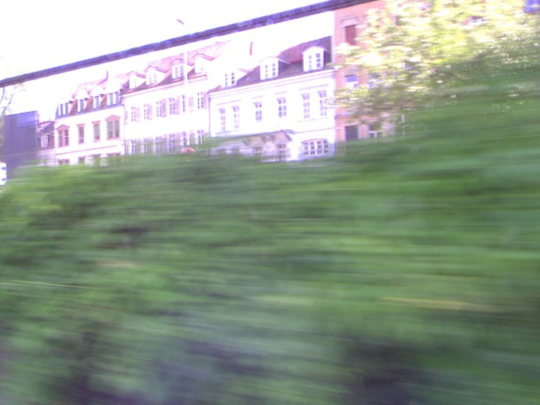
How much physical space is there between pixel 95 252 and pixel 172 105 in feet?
3.31

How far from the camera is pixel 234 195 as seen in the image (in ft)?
9.25

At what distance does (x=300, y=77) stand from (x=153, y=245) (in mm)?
1123

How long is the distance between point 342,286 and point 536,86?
115cm

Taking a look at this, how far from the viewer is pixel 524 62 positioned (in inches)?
102

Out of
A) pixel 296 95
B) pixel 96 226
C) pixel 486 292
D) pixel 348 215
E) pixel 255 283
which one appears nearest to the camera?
pixel 486 292

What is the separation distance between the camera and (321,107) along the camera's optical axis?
3028 millimetres

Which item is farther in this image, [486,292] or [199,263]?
[199,263]

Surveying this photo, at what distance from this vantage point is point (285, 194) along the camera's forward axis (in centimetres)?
276

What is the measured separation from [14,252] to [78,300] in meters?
0.53

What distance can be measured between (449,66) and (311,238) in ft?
3.33

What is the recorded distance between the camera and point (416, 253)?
7.39ft

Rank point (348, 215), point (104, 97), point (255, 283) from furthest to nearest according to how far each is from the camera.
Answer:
point (104, 97), point (348, 215), point (255, 283)

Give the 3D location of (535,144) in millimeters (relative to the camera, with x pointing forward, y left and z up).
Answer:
(2347, -1037, 216)

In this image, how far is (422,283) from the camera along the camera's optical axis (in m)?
2.15

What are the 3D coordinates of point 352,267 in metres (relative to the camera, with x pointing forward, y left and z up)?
(2.20, -0.32, -0.25)

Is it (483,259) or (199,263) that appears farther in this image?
(199,263)

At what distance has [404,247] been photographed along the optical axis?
7.35 ft

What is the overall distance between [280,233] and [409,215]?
59cm

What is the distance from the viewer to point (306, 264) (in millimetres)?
2525

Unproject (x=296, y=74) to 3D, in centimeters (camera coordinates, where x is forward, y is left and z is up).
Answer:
(310, -13, 67)

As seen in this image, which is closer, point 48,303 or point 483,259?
point 483,259

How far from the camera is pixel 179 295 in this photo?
2565 millimetres
